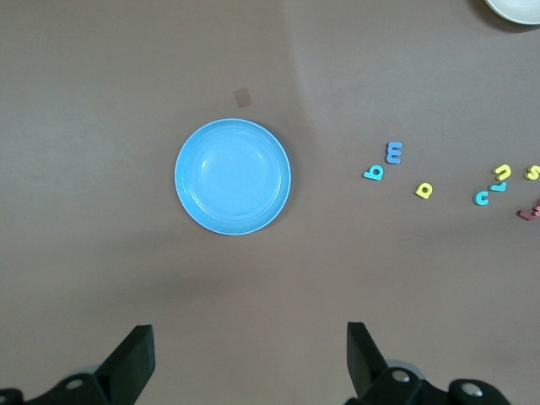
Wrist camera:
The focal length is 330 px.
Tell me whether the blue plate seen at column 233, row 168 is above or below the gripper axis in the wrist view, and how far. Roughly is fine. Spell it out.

Up: nine centimetres

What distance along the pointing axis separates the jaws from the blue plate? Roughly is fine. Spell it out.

Forty-two centimetres

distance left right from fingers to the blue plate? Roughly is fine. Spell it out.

Left: six centimetres

